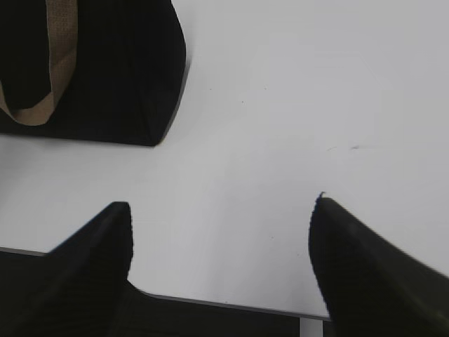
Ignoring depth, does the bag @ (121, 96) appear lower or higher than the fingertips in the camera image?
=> Higher.
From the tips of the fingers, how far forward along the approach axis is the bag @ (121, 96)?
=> 252 millimeters.
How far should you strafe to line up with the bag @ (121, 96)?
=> Left 100 millimeters.
